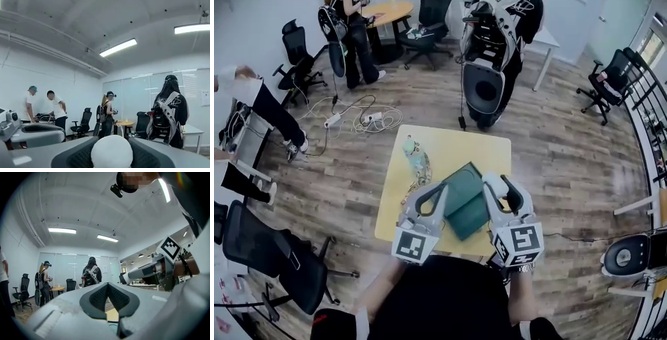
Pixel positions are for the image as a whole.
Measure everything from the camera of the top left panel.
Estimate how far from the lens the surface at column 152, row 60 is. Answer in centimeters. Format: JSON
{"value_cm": 249}
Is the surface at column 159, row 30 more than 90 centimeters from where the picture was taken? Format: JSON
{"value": true}
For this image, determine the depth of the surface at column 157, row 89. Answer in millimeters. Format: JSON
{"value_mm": 2139}
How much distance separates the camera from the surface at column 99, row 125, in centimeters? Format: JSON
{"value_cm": 169}
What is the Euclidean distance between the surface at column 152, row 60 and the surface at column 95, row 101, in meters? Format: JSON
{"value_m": 2.81}
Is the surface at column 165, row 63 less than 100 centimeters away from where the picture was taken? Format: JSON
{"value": false}
